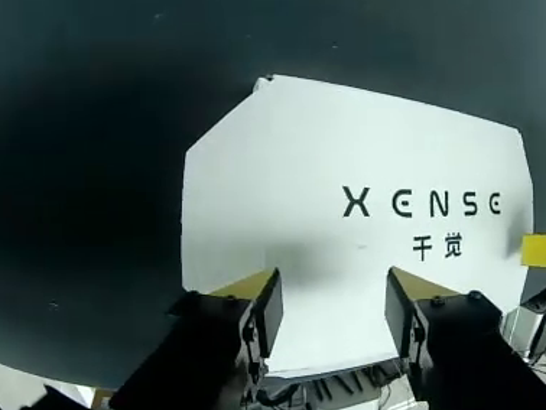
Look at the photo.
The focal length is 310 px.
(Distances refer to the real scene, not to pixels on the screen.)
- Between the spot at pixel [392, 77] and the spot at pixel [366, 150], what's the distance?
- 0.075 metres
- Straight-line distance, the spot at pixel [252, 195] to the spot at pixel [130, 77]?
- 0.106 metres
- Need depth of the spot at pixel [252, 195] from the camera.
- 0.150 metres
- What's the z-distance of the spot at pixel [371, 260] from the camera?
- 0.163 metres
- Determine whether the spot at pixel [500, 91] or the spot at pixel [475, 301] is closer to the camera.
- The spot at pixel [475, 301]
- the spot at pixel [392, 77] or the spot at pixel [366, 150] nearer to camera
- The spot at pixel [366, 150]
- Distance between the spot at pixel [475, 301] and the spot at pixel [371, 260] please
- 0.088 metres
